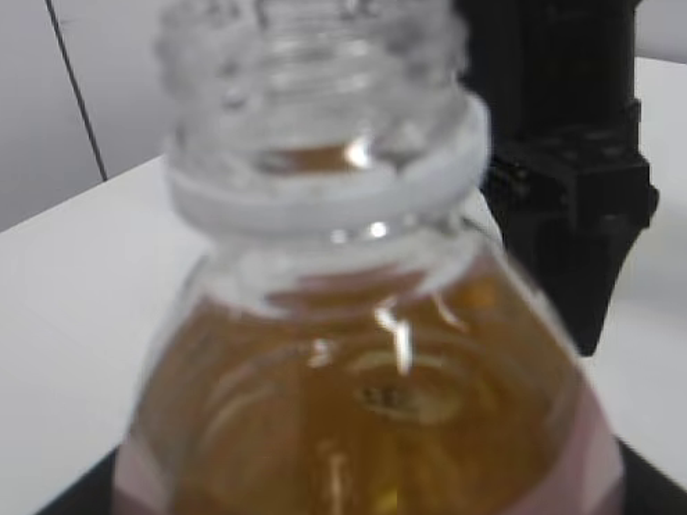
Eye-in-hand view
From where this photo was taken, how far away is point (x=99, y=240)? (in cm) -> 40.0
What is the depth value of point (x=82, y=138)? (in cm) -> 50.0
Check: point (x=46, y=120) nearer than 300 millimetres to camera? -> No.
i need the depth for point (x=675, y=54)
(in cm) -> 57.3
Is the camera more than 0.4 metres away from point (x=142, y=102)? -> Yes.
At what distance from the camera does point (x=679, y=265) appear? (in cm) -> 34.0
